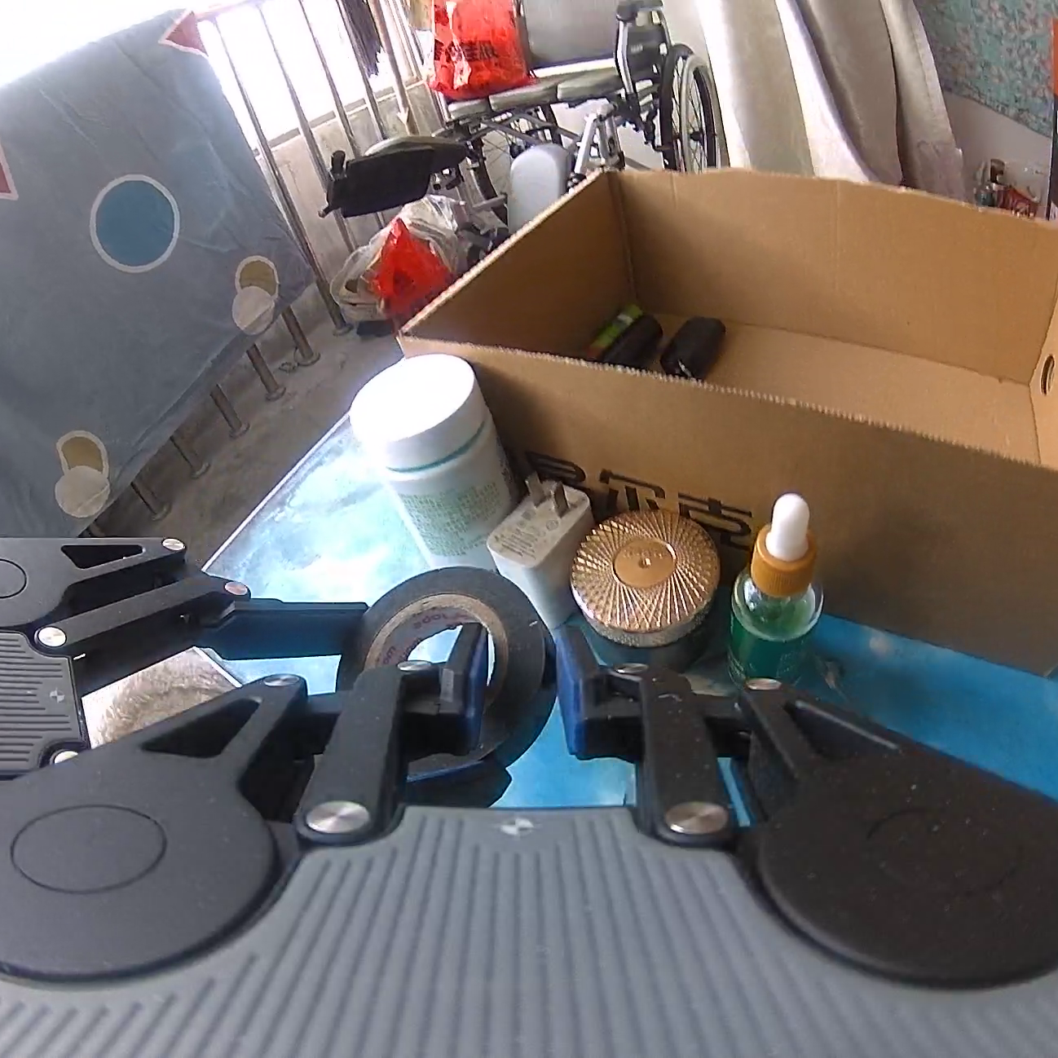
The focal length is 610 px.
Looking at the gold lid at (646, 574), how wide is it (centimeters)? It measures about 5.8 centimeters.
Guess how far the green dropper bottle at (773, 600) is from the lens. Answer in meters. Depth: 0.192 meters.
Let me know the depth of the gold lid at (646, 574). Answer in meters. Estimated at 0.233 meters.
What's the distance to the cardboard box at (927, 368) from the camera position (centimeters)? It's about 33.1 centimeters away.
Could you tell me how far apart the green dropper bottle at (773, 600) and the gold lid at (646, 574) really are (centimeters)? Around 5.5 centimeters.
